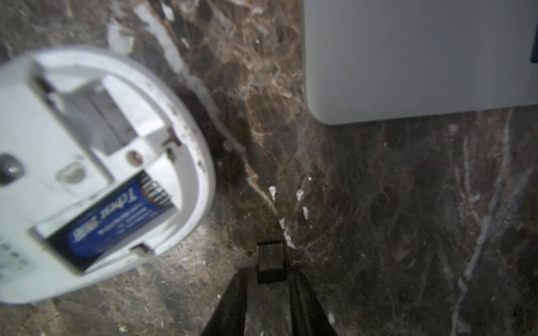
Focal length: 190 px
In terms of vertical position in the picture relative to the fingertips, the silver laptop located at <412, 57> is further up.
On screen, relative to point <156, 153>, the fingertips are lower.
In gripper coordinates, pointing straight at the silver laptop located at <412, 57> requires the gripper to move up.
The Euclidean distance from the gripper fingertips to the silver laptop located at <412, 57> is 4in.
